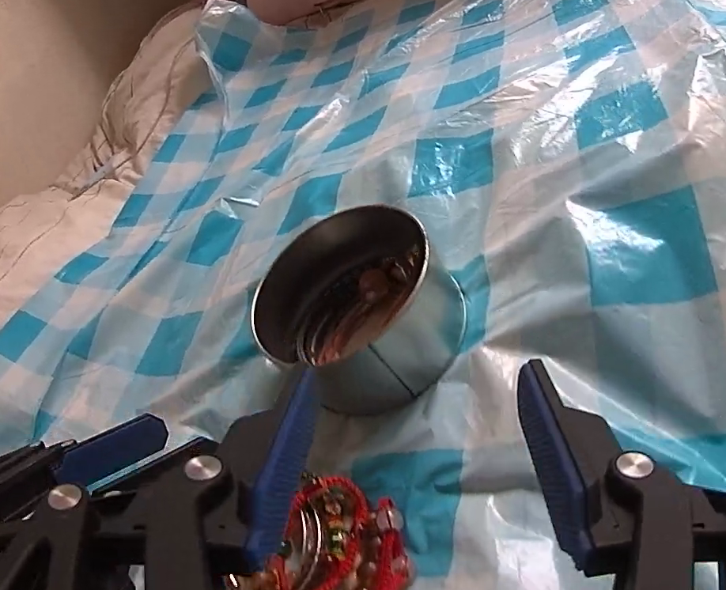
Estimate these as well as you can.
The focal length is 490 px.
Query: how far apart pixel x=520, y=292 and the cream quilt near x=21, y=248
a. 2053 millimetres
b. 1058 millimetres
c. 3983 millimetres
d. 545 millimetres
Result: d
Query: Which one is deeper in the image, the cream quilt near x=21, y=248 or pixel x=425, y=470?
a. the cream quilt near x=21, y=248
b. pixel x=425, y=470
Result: a
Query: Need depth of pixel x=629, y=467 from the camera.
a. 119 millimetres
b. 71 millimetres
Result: b
